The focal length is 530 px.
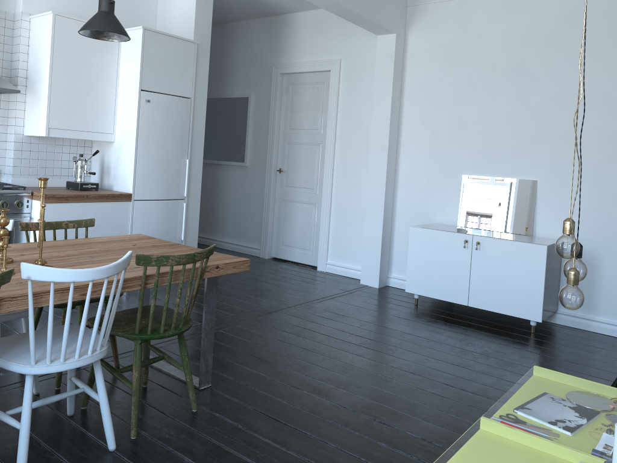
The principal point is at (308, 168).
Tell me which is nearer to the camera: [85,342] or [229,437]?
[85,342]

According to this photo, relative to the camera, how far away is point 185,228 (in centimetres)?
525

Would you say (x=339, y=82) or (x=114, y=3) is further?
(x=339, y=82)

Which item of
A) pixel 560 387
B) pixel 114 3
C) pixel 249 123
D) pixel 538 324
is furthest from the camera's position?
pixel 560 387

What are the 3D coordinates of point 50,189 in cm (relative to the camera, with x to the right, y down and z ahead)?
(-222, 18, 458)

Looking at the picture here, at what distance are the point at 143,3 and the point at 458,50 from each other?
327 centimetres

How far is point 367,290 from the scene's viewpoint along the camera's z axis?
17.7 ft

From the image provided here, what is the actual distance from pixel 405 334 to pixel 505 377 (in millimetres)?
873

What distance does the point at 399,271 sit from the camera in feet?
18.4

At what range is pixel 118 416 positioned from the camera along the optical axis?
2527 millimetres

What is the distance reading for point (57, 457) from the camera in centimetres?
217

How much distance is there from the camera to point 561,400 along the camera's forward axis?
7.71 metres

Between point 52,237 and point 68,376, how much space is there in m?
2.02

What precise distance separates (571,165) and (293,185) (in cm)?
317

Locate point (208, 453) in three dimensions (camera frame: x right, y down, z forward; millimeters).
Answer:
(-429, 1218, 2269)

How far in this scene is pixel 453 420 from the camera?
271cm

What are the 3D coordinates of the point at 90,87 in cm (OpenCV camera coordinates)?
(-193, -71, 471)

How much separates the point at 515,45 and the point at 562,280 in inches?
85.1

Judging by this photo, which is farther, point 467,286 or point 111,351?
point 467,286

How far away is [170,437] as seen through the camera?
7.79 feet

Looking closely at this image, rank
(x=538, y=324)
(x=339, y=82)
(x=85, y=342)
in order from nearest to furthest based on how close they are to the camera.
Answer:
(x=85, y=342) → (x=538, y=324) → (x=339, y=82)

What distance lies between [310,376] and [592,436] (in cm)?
687

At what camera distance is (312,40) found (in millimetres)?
6415
